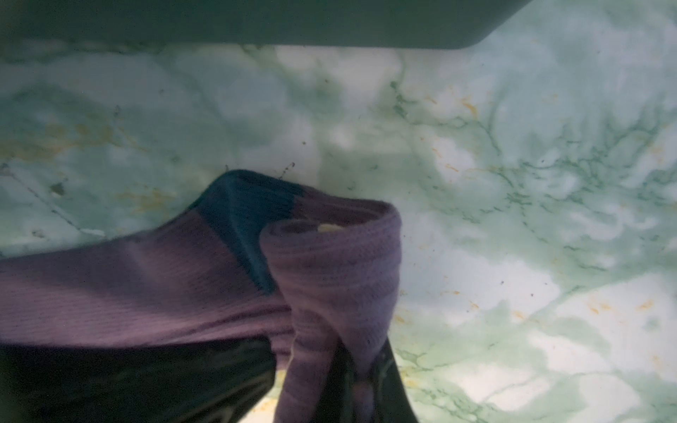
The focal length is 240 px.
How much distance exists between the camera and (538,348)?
0.126 meters

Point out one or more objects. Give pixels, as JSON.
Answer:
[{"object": "socks", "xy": [330, 263]}]

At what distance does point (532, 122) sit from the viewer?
11.2 centimetres

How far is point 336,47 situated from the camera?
0.103 meters

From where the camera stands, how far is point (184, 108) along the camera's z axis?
0.103 metres

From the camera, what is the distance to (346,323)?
75 millimetres

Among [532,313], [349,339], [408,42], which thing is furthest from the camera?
[532,313]

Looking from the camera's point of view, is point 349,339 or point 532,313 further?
point 532,313

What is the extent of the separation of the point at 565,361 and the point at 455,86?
0.148 metres

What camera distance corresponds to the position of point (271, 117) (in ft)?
0.345

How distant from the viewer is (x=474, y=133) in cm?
11.1

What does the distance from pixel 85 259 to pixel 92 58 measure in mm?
82

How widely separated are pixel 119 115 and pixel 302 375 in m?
0.129

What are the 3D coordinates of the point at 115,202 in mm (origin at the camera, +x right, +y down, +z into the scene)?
(-108, -1, 106)

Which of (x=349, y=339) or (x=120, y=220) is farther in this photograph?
(x=120, y=220)

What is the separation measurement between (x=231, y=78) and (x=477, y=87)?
109mm

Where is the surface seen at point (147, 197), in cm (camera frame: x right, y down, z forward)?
(-9.5, -0.3, 10.6)

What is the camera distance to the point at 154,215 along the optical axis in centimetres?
10.7
